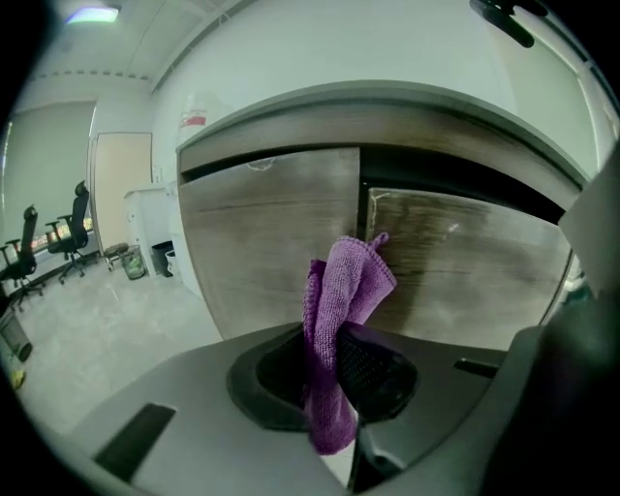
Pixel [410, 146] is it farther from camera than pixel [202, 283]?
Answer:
no
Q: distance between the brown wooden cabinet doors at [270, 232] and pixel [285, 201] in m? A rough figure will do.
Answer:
0.05 m
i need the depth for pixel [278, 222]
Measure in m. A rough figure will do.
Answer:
0.19 m
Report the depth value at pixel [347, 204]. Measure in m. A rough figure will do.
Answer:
0.16 m
